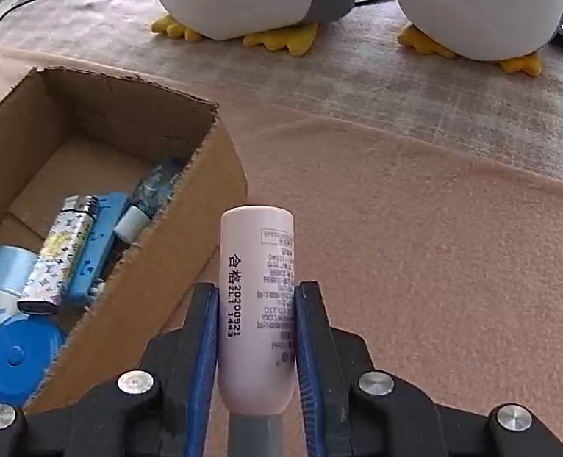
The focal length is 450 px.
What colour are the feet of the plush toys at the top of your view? Yellow
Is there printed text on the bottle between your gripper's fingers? Yes, there is.
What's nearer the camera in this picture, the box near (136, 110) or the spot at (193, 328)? Closer: the spot at (193, 328)
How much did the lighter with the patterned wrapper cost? I can't tell the lighter's price from this photo.
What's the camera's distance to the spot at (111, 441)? Estimated at 6.3 cm.
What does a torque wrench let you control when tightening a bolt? How much torque is applied
